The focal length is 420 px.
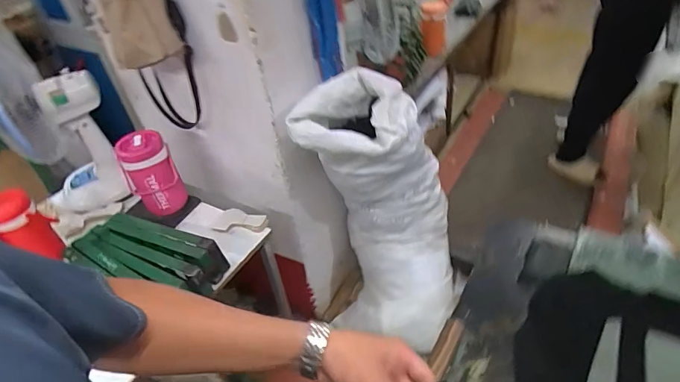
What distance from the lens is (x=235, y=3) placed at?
3.318ft

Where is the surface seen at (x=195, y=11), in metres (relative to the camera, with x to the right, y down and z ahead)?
(-0.365, -0.454, 1.060)

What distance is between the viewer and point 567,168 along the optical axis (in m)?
2.206

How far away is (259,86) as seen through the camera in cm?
117.1

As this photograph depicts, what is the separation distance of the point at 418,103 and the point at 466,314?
5.185ft

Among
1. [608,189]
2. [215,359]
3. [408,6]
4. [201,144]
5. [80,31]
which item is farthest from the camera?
[408,6]

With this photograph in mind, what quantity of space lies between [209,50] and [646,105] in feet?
7.855

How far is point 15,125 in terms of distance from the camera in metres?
1.220

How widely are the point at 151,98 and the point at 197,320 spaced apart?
112.5 centimetres

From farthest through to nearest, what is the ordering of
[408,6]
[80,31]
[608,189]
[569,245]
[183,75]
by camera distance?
[408,6]
[80,31]
[608,189]
[183,75]
[569,245]

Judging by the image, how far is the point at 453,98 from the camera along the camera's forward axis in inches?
110.48

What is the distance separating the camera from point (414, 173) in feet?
4.768

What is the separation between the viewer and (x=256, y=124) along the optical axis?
1262mm

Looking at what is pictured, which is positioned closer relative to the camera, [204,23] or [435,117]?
[204,23]

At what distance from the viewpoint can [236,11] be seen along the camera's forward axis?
3.367 feet

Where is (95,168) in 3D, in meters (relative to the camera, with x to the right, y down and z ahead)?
(-0.868, -0.078, 1.484)

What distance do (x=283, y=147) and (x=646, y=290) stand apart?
0.936m

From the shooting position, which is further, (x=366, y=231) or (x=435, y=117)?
(x=435, y=117)

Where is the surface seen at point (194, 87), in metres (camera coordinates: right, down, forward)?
(-0.424, -0.302, 1.225)

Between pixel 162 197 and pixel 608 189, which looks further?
pixel 608 189

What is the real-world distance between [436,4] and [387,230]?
1171mm

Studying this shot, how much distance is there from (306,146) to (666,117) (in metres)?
2.206

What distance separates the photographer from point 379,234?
160.3 centimetres
